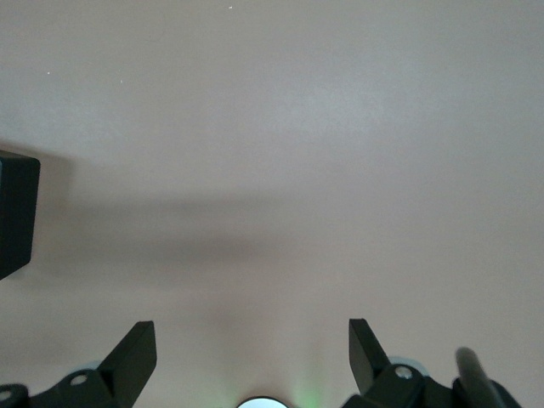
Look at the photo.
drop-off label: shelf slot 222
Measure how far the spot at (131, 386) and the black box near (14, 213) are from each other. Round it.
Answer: 63 cm
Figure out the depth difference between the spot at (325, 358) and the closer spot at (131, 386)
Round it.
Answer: 57 cm
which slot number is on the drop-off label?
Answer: The drop-off label says slot 222.
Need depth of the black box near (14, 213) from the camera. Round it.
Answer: 59 cm
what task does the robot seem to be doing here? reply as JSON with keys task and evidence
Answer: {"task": "unclear", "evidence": "nothing is held between the fingers and the view is mostly a plain pale surface"}
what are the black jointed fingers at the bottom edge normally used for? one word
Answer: Gripping
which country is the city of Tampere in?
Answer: Tampere is in Finland.
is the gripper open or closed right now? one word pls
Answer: Open
